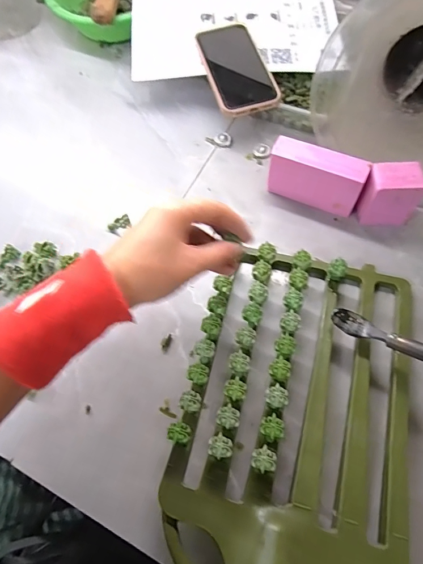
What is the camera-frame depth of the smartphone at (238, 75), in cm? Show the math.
Opposite edges: (219, 27), (254, 112)
Real span parallel to the image plane ~ 12.1 cm
Span in the image = sqrt((254 - 219)**2 + (112 - 27)**2) = 92 px
Focal length ~ 380 px
Depth = focal length * real span / span in the image = 380 * 12.1 / 92 = 50.0 cm
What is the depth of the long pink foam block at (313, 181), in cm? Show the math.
Opposite edges: (270, 160), (362, 190)
Real span parallel to the image plane ~ 11.6 cm
Span in the image = sqrt((362 - 270)**2 + (190 - 160)**2) = 97 px
Depth = focal length * real span / span in the image = 380 * 11.6 / 97 = 45.4 cm
